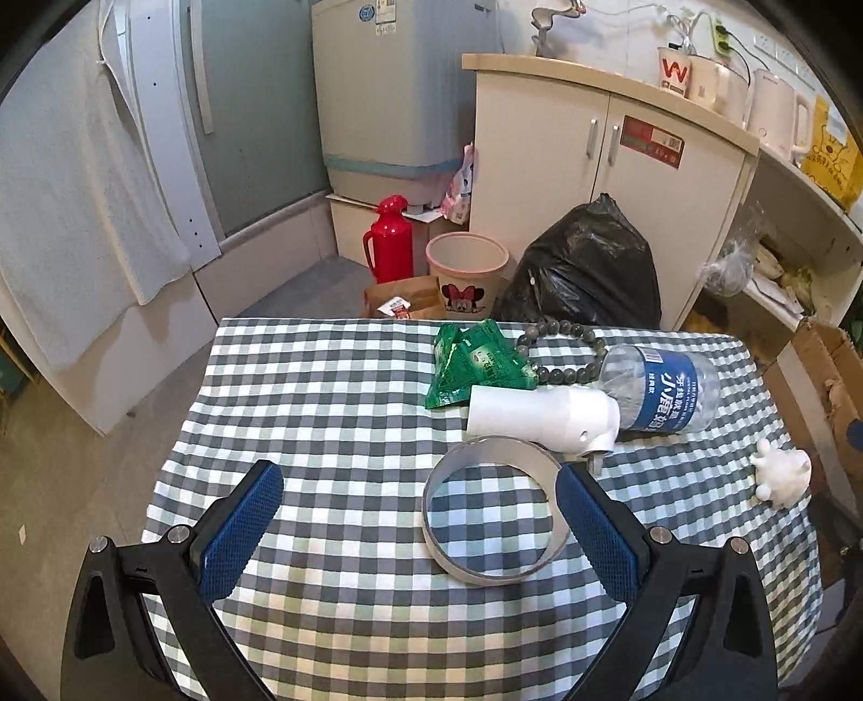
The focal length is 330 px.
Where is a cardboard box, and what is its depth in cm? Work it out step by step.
Location: (420, 290)
Edge pixels: (364, 298), (440, 298)
Apparent size = 440 - 364 = 76 px
Physical size ≈ 17.4 cm
Distance = focal length × physical size / apparent size = 330 × 17.4 / 76 = 75.6 cm
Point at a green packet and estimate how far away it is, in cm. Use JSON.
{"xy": [474, 356], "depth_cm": 22.1}
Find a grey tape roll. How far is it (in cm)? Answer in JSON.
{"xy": [526, 456], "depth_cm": 18.5}
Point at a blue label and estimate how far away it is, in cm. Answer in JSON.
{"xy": [669, 373], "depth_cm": 17.4}
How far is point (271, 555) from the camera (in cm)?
15.8
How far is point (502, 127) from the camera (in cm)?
66.7
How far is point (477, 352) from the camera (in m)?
0.22
